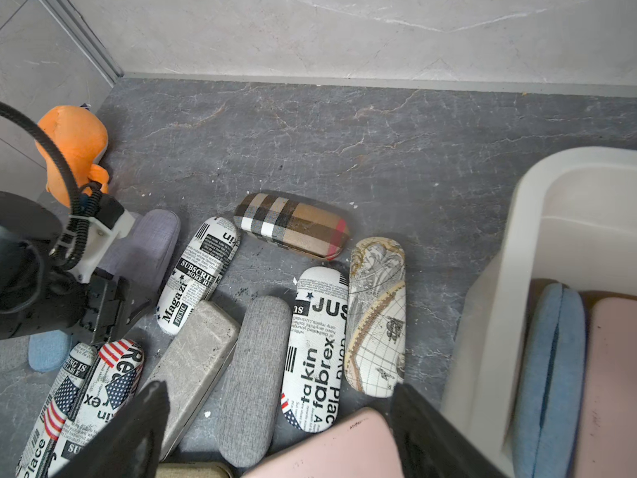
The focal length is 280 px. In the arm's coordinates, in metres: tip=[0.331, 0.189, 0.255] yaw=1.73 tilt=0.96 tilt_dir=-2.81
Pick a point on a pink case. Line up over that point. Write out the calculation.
Pink case: at (351, 454)
Going straight down, the gripper lands at: (334, 392)
Error right in the image: about 0.012 m
Error up in the image: about -0.046 m
Image right, in the arm's axes = (cos(yaw), sin(yaw)) = (cos(1.73), sin(1.73)) = (-0.159, 0.987)
Image up, in the arm's axes = (-sin(yaw), cos(yaw)) = (-0.987, -0.159)
Move = error right * image right + error up * image up = 0.012 * (-0.159, 0.987) + (-0.046) * (-0.987, -0.159) = (0.043, 0.019) m
Goal = tip + move = (0.331, 0.189) + (0.043, 0.019) = (0.374, 0.208) m
Distance to move = sqrt(0.043^2 + 0.019^2) = 0.047 m
Lined up already (within 0.02 m)? 0.047 >= 0.02, so no
